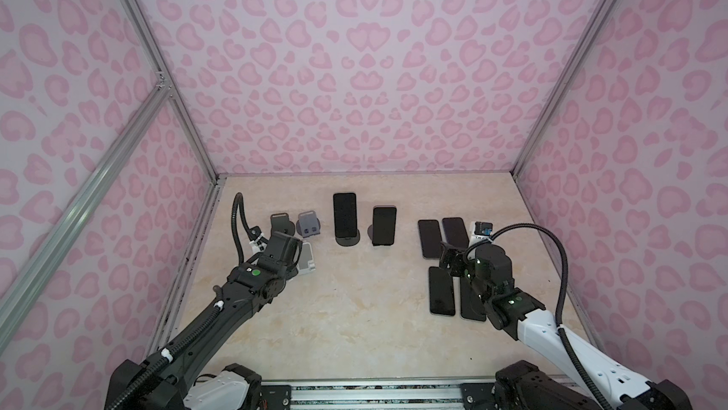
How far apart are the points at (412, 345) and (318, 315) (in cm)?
26.2
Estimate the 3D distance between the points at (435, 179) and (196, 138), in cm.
88.0
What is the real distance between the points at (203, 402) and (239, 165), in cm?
87.4
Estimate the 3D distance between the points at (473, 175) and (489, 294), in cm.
67.3
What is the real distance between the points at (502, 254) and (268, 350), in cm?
61.9
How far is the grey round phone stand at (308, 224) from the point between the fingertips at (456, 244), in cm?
45.8
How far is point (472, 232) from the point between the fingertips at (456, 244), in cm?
11.2
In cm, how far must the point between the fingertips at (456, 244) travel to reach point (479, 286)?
18.8
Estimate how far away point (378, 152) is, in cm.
118.8
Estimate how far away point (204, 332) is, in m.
0.470
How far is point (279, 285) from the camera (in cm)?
61.6
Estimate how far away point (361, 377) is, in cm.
78.9
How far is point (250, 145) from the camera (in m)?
1.150
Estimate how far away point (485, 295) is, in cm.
66.5
